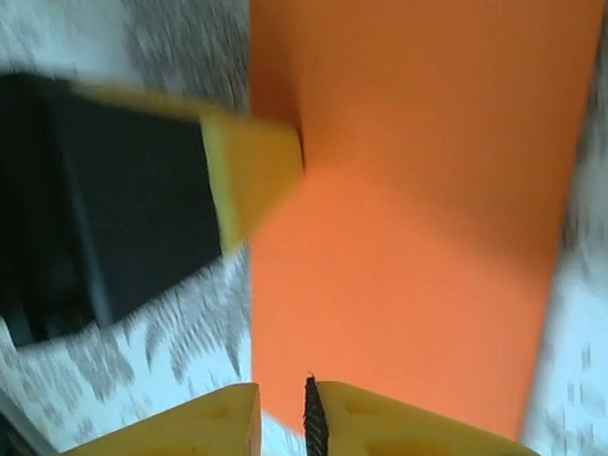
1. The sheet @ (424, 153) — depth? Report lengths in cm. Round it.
Close to 13 cm.
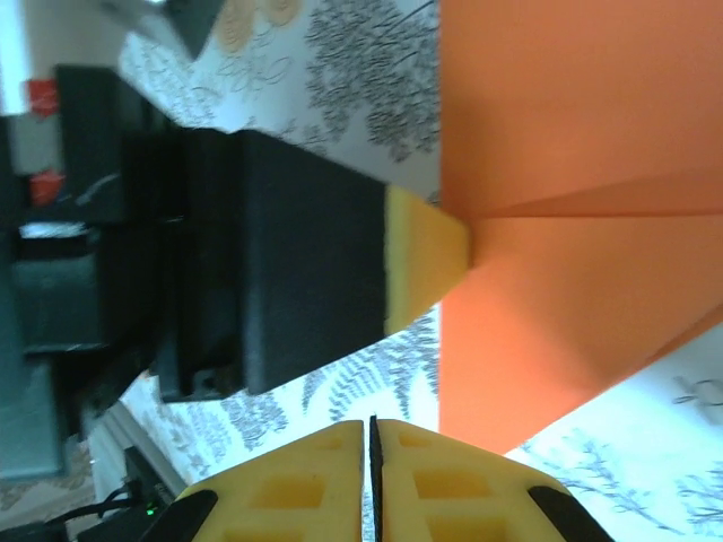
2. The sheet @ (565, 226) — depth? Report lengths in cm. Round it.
Close to 11 cm.
